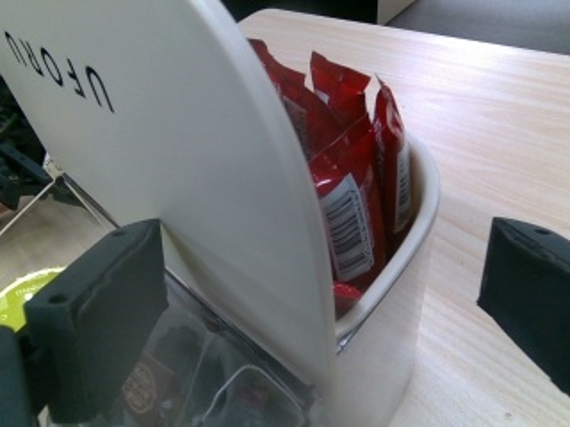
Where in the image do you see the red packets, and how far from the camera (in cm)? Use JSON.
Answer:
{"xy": [350, 169], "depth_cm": 9.5}

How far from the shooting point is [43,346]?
6.3cm

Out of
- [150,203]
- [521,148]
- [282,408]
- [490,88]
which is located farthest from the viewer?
[490,88]

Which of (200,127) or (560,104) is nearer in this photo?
(200,127)

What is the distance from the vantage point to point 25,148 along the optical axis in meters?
0.324

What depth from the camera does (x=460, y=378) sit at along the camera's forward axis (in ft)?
0.640

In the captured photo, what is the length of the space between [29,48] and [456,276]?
0.229m

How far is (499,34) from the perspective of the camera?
59.93 inches

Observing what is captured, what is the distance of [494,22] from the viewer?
1.601 metres

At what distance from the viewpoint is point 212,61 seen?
0.163 ft

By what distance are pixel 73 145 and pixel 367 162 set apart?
91 millimetres

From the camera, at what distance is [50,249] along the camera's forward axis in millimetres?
331

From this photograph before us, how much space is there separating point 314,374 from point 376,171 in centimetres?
5.3

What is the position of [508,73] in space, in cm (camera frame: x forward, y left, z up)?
(35.2, -20.6, 12.9)

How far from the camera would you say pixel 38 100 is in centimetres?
12.4

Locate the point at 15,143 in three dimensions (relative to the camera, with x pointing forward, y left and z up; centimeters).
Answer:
(31.4, 21.8, 5.7)

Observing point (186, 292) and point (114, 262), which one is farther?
point (186, 292)
